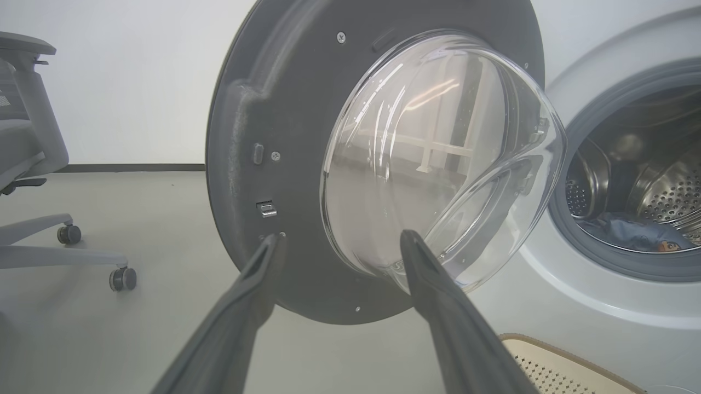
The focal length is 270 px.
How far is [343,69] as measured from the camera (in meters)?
0.22

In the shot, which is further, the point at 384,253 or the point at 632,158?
the point at 632,158

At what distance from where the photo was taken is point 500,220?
0.38 m

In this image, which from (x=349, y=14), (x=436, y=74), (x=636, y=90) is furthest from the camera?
(x=636, y=90)

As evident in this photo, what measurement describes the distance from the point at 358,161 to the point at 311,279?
0.14 metres

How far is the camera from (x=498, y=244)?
36.5 centimetres

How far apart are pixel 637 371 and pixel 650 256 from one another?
0.22 metres

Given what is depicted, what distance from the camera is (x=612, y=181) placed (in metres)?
0.68

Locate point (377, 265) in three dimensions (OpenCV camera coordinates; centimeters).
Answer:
(3.2, 6.9, 33.1)

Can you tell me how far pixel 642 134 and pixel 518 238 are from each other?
1.977ft

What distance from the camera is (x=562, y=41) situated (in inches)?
15.03

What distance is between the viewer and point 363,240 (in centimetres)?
30.1

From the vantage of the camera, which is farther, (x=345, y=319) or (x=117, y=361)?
(x=117, y=361)

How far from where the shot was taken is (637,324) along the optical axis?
44.2 centimetres

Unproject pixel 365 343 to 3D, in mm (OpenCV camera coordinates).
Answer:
(33, 318, 631)

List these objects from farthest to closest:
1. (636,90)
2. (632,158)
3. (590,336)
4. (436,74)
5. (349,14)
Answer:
(632,158) → (590,336) → (636,90) → (436,74) → (349,14)

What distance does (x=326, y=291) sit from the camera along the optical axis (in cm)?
31.3

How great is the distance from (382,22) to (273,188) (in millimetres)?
165

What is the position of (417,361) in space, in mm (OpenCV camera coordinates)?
(150, 346, 599)

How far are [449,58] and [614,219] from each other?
55.1 centimetres

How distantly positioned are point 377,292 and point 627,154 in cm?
76.2

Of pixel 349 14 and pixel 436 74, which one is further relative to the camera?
pixel 436 74

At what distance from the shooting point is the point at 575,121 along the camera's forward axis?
419 millimetres
